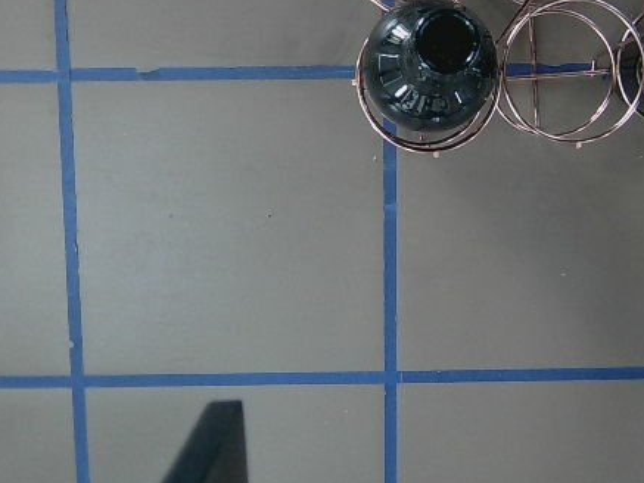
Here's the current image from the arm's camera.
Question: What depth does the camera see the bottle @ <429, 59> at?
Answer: 26.1 cm

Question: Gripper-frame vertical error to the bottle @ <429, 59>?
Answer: 8.7 cm up

